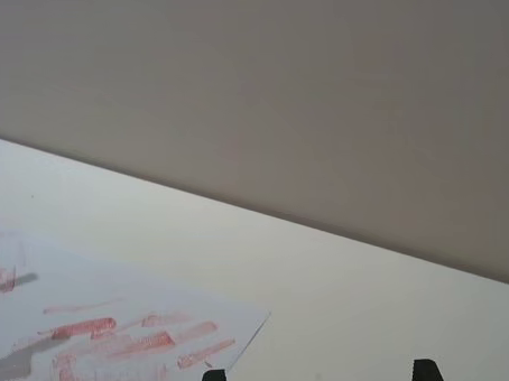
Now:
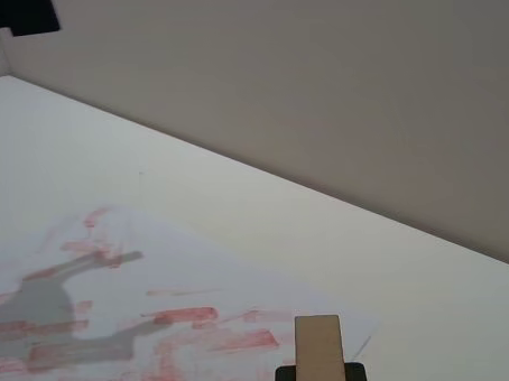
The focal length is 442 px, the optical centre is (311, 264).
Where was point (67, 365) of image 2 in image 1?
out of view
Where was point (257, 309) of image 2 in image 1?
[154, 314]
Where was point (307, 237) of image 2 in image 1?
[203, 243]
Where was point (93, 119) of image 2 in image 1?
out of view
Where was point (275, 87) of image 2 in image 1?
[161, 104]
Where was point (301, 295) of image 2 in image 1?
[196, 297]
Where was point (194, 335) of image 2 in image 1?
[93, 345]
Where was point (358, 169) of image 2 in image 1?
[248, 176]
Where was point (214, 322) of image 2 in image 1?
[113, 330]
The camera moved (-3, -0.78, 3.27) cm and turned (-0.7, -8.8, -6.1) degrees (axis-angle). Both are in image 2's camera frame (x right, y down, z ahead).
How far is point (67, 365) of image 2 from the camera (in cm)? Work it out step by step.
Same point in image 1: out of view, so can't triangulate
Depth by eye ≈ 25.8 cm
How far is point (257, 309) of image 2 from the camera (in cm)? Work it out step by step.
Same point in image 1: (154, 314)
Lens distortion: small
Without the rotation = (154, 314) rotated by (0.7, 8.8, 6.1) degrees = (223, 294)
Disparity in x = 223 - 257 = -34 px
Pixels from centre = 223 - 311 = -88 px
Depth = (focal length * move right - pixels from centre * move ahead) / disparity = (442 * (-3) - (-88) * 3.27) / (-34) = (-1326 - (-287.76)) / (-34) = -1038.24 / (-34) = 30.5 cm
